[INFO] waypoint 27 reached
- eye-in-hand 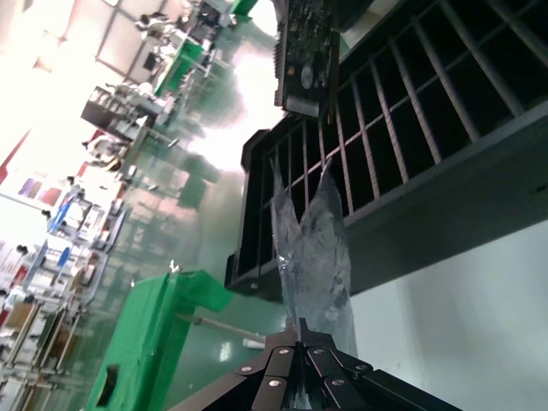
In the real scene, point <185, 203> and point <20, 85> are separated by 5.302m, point to point.
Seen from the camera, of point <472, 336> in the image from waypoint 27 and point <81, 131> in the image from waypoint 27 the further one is point <81, 131> in the image from waypoint 27.
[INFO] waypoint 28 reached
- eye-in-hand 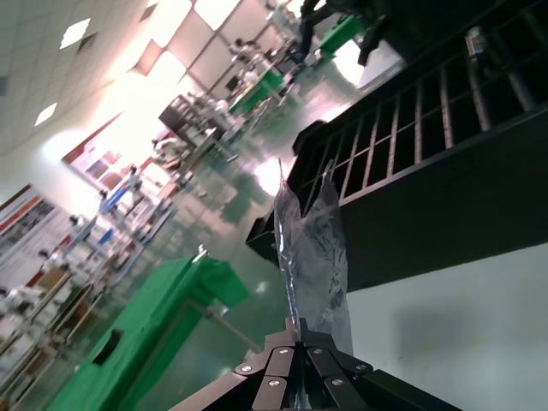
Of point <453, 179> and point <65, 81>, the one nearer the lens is point <453, 179>.
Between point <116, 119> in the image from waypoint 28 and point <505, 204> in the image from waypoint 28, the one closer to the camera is point <505, 204> in the image from waypoint 28.
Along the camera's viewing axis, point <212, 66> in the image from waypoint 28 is 8.014m out.
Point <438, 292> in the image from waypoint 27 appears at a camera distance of 0.419m.
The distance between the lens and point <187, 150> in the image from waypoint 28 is 6.008m.
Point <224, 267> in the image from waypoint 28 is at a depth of 1.248m.
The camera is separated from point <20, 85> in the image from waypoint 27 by 6.817m.
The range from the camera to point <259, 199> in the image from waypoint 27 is 0.629m.
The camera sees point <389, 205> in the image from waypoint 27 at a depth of 0.342m.
